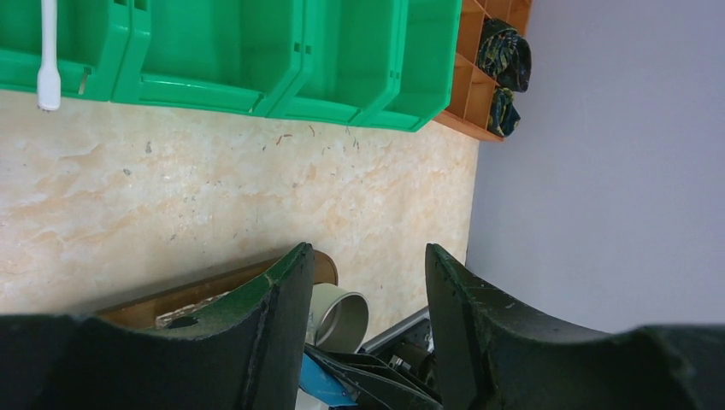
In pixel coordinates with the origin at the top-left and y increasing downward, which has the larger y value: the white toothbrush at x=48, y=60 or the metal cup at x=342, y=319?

the metal cup

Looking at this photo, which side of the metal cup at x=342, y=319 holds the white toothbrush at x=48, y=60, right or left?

left

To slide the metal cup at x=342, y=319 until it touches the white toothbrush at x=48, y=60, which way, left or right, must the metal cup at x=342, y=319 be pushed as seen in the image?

left

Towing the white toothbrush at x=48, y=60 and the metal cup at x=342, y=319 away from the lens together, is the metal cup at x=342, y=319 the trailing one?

no

